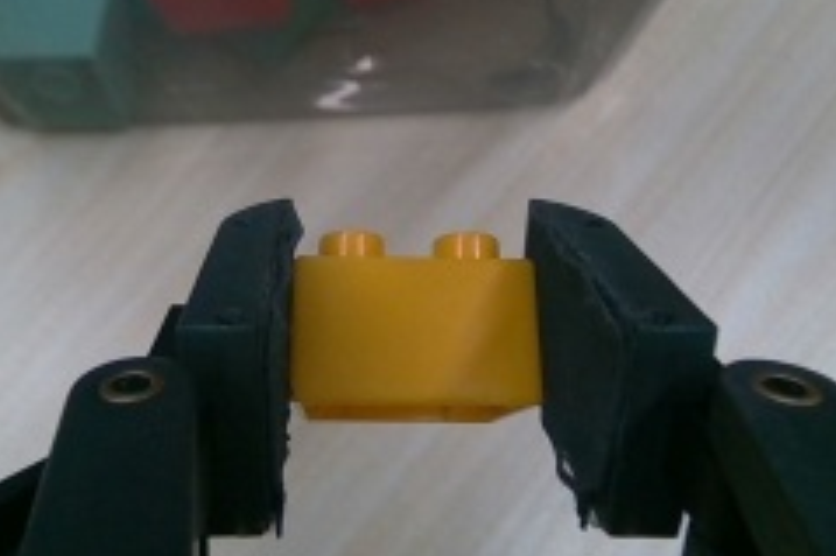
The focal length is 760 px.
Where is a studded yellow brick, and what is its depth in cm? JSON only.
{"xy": [411, 323], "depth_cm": 9.1}
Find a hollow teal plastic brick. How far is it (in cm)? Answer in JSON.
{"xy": [54, 33], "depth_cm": 17.3}
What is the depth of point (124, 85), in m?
0.197
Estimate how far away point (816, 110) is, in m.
0.216
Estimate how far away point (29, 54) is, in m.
0.182
